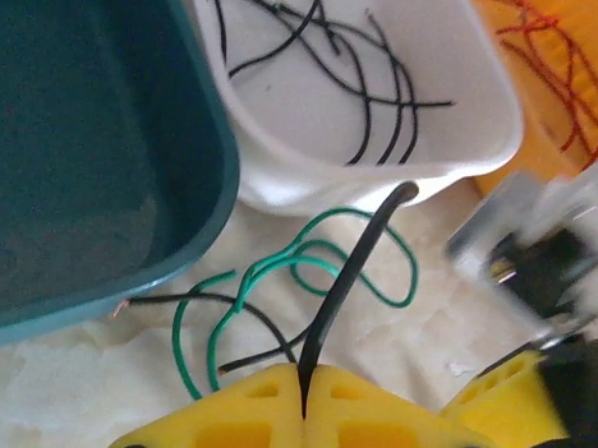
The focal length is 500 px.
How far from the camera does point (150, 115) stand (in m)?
0.228

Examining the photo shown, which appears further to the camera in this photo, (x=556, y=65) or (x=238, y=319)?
(x=556, y=65)

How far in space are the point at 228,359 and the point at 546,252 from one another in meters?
0.137

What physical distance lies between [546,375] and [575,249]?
0.078 meters

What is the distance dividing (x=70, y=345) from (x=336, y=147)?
0.166 m

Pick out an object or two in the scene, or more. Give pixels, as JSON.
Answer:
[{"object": "black cable", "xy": [346, 285]}]

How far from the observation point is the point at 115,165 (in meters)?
0.224

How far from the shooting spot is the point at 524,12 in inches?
15.12

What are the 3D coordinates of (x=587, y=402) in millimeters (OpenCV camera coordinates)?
(83, 52, 145)

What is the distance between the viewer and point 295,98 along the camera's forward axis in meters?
0.285

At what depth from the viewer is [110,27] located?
24.7 cm

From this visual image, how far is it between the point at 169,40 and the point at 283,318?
128 millimetres

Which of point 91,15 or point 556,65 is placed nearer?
point 91,15

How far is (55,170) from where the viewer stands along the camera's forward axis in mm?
214

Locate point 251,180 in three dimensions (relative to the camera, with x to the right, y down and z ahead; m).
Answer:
(-0.020, -0.019, 0.215)

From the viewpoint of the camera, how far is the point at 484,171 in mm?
227

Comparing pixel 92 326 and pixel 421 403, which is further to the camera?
pixel 421 403

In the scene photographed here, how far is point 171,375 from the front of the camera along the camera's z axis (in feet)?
0.659
